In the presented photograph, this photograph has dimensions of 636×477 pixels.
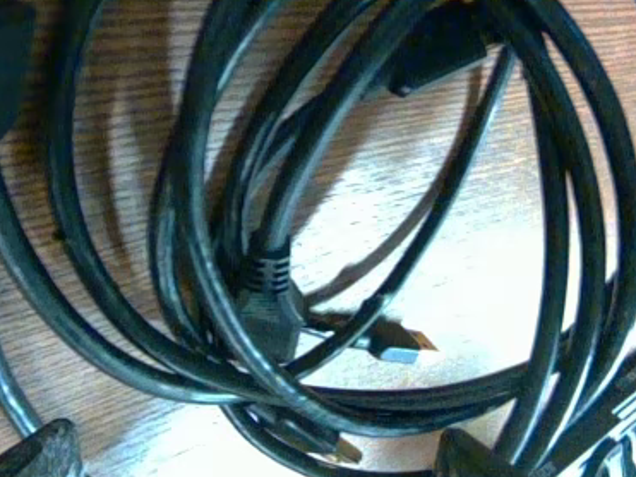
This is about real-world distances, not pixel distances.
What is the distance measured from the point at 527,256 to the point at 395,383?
82 mm

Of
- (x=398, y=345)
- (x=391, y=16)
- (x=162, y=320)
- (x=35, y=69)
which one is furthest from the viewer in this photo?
(x=398, y=345)

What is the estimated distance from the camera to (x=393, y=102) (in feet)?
0.52

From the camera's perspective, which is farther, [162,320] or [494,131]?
[494,131]

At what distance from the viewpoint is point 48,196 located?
104 millimetres

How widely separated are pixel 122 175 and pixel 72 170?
1.2 cm

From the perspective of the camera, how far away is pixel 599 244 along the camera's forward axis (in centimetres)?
14.8

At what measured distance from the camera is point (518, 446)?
151mm

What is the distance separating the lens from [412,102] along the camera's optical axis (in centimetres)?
16.2

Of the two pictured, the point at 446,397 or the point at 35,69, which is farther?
the point at 446,397

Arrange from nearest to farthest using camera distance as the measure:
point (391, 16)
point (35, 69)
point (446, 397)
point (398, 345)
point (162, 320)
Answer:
point (35, 69)
point (391, 16)
point (162, 320)
point (446, 397)
point (398, 345)

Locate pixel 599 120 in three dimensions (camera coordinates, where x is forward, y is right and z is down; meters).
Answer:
(0.142, 0.068, -0.028)

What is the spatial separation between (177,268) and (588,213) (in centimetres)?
10.3

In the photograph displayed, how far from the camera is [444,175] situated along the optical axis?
187 mm

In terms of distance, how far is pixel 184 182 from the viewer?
0.10m

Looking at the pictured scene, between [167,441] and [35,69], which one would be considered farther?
[167,441]

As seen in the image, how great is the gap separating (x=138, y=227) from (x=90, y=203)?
0.042 ft

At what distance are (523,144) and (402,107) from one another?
72mm

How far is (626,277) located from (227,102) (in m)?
0.11

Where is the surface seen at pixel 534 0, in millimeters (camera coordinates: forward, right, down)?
(127, 47, -52)

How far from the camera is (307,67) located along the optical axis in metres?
0.12

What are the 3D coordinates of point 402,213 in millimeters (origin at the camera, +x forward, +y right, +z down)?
(181, 26, -8)

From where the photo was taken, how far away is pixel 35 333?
11.5 cm
